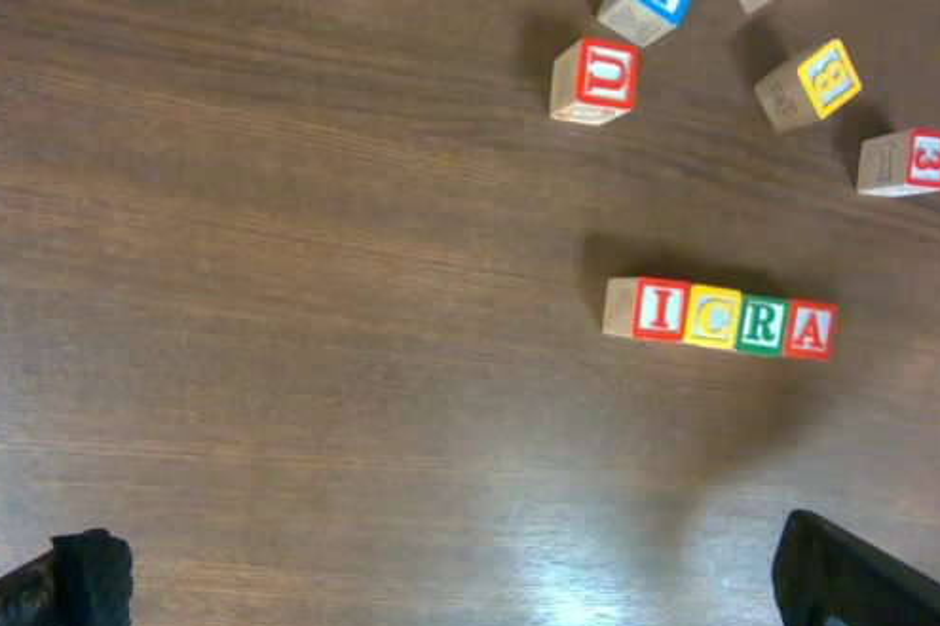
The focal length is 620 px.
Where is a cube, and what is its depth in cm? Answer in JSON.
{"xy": [908, 160], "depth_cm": 33.0}
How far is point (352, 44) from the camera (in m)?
0.290
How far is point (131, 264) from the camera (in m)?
0.278
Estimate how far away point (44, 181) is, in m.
0.267
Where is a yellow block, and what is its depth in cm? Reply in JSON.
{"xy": [713, 321], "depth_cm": 31.4}
